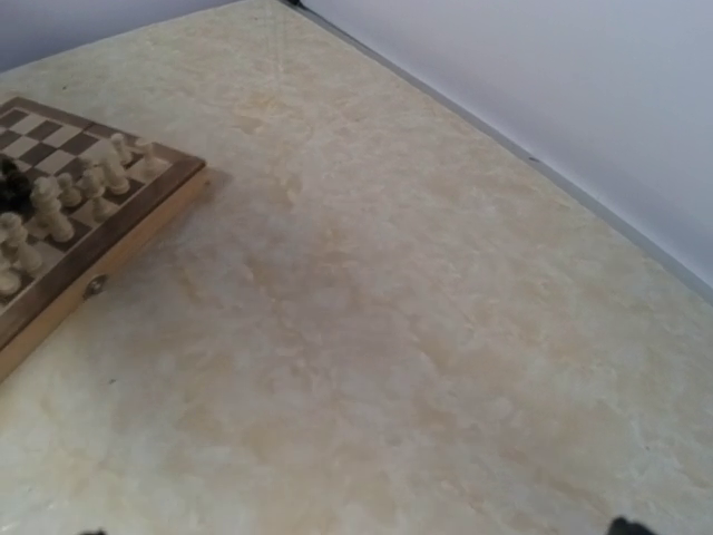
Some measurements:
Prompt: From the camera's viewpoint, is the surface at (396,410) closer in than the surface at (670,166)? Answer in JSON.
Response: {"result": true}

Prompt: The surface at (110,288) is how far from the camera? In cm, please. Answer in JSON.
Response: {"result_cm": 40.9}

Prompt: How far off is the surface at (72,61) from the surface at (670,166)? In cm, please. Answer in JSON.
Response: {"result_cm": 70.2}

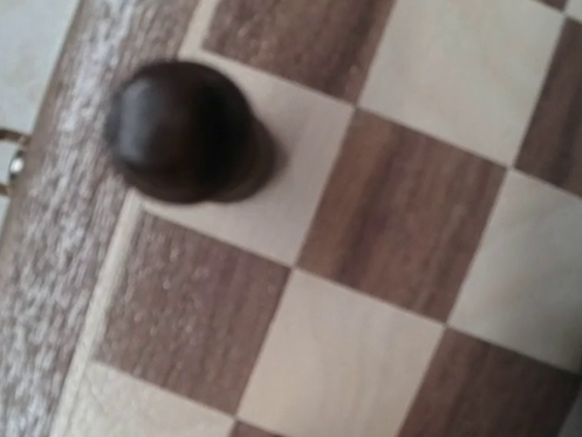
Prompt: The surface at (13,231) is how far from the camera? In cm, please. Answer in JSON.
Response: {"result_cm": 10.8}

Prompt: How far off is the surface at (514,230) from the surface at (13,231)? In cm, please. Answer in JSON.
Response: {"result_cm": 9.4}

